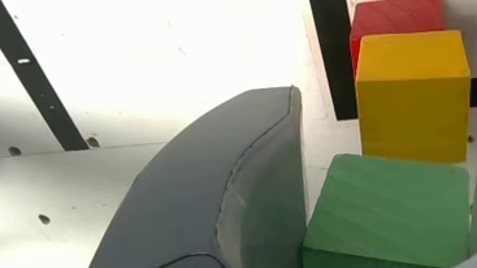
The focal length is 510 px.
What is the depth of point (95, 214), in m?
0.378
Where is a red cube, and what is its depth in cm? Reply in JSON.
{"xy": [402, 14], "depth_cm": 22.9}
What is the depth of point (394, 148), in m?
0.198
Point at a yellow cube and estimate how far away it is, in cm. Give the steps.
Position in the image: (413, 76)
Endpoints: (358, 96), (468, 96)
Span in pixels = 468 − 358 = 110 px
Real span ≈ 3.9 cm
Distance from the camera = focal length × real span / span in pixels = 510 × 3.9 / 110 = 18.1 cm
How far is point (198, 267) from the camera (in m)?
0.073
